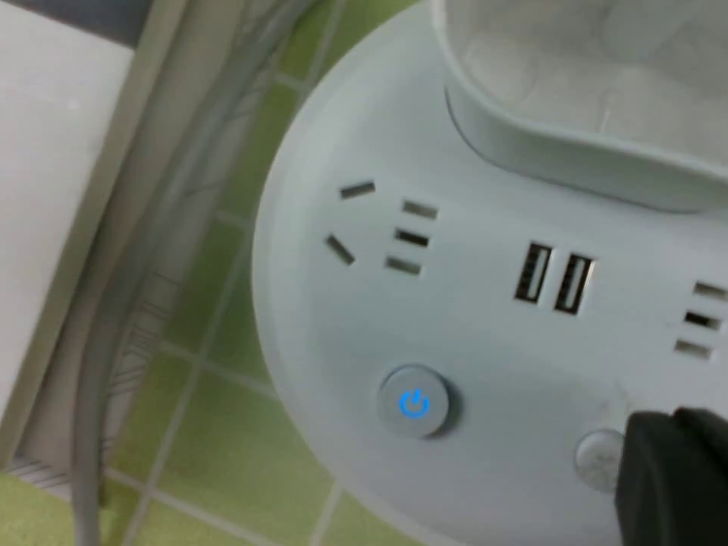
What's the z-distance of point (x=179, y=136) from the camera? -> 0.181 metres
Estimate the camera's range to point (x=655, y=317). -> 0.140 metres
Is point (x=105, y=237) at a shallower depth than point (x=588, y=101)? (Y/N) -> N
